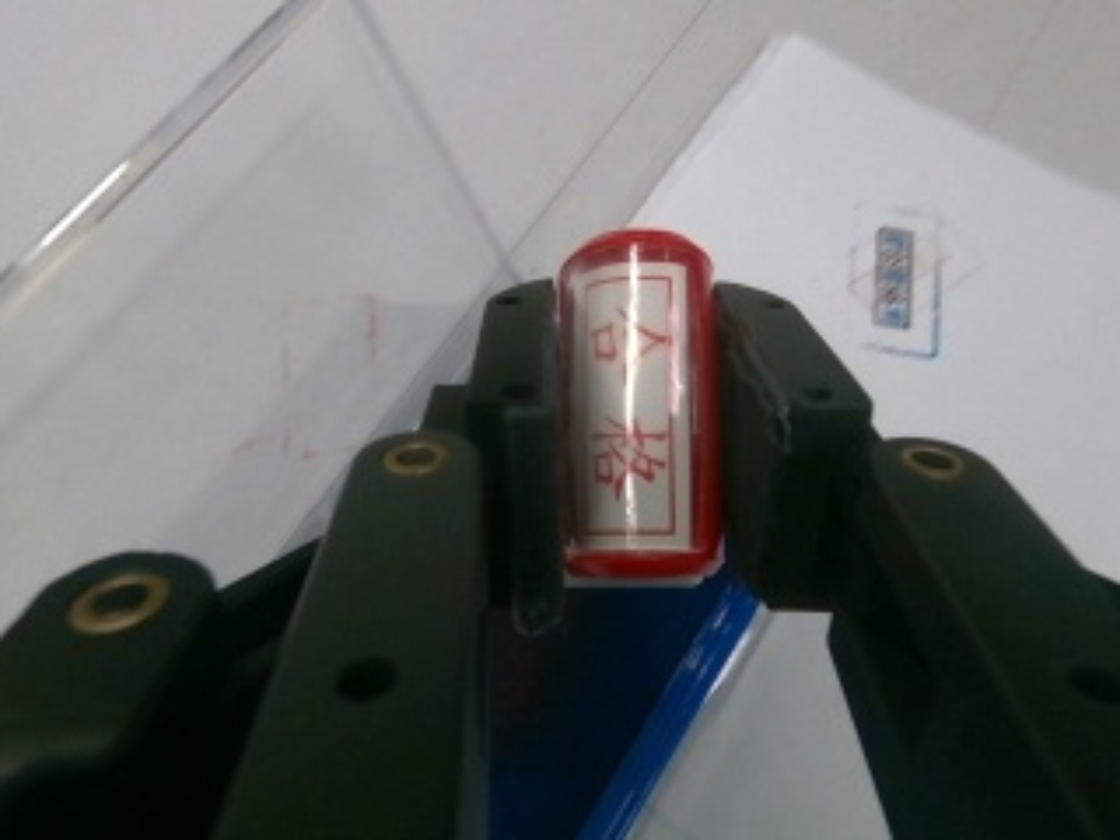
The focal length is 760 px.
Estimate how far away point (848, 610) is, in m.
0.084
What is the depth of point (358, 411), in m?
0.191
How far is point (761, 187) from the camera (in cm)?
21.1
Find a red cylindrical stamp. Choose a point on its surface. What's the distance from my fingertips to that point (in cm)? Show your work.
Where the fingertips would meet: at (614, 387), depth ≈ 10.8 cm
Red cylindrical stamp: at (638, 428), depth ≈ 10.2 cm
Ahead = object depth - fingertip depth = 10.2 - 10.8 = -0.6 cm
Right of the fingertips ≈ 0.3 cm
Down from the fingertips ≈ 0.6 cm
Distance = √(ahead² + right² + down²) = √((-0.6)² + 0.3² + 0.6²) = 0.9 cm
